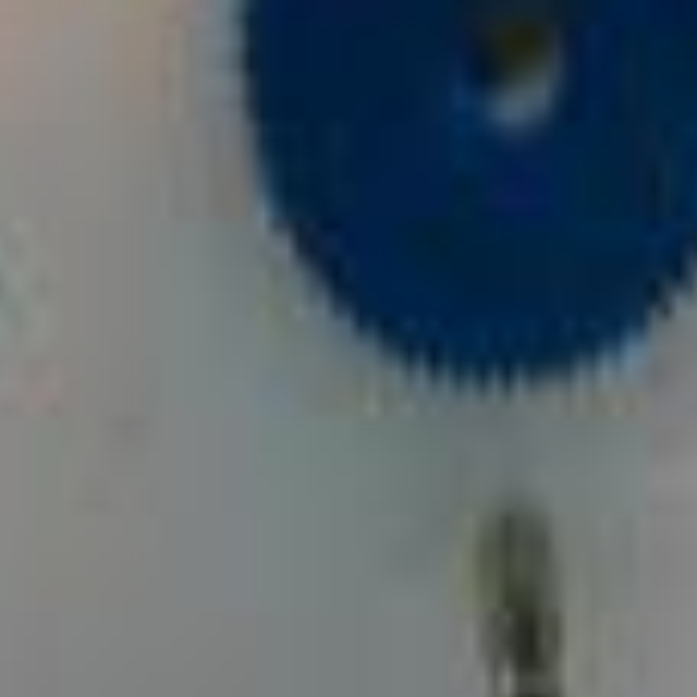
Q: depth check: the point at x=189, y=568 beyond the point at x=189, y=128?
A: Yes
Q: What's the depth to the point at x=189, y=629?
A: 36.0 cm
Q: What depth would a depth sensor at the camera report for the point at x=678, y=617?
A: 35.0 cm
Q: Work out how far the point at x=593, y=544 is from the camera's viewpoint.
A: 34.1 cm
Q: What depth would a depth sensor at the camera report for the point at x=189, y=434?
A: 33.3 cm
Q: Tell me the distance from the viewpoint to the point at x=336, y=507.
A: 33.4 cm
